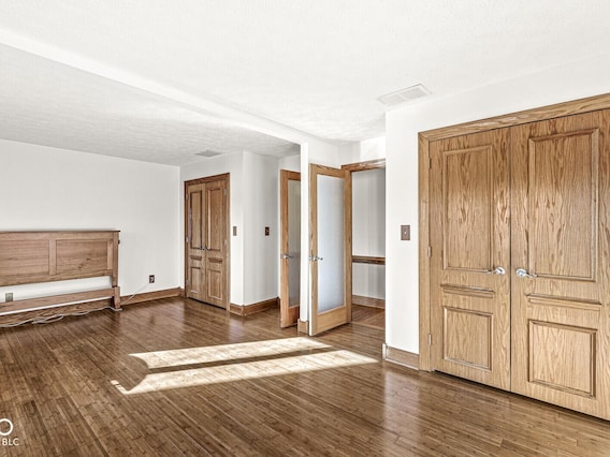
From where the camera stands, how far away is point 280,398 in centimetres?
256

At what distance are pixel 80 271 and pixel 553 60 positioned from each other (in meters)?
5.88

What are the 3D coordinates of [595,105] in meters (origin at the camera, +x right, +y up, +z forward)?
(1.94, 0.82, 2.27)

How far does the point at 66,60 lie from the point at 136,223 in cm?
395

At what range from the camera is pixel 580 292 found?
2341 millimetres

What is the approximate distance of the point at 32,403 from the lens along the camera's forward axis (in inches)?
95.3

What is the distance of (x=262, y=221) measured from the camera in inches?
209

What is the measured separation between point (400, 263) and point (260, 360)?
1.66 m

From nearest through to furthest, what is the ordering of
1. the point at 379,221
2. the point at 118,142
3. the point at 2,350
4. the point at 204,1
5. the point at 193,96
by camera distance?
the point at 204,1
the point at 193,96
the point at 2,350
the point at 118,142
the point at 379,221

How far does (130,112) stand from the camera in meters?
3.28

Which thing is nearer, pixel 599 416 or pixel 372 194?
pixel 599 416

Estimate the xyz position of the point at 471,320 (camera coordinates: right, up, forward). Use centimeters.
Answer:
(139, -77, 281)

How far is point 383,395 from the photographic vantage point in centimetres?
261

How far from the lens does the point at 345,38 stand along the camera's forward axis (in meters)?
2.02

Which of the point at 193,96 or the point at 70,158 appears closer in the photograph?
the point at 193,96

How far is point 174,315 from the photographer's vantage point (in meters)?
4.89

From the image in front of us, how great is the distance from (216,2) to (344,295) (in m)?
3.70

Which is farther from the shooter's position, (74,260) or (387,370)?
(74,260)

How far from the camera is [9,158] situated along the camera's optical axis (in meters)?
4.43

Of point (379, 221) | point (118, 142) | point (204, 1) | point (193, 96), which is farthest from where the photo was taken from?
point (379, 221)

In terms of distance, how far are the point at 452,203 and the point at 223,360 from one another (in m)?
2.58

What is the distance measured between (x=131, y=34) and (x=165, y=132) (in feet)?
7.01

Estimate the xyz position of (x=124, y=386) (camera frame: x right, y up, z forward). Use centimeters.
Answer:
(-148, -129, 270)
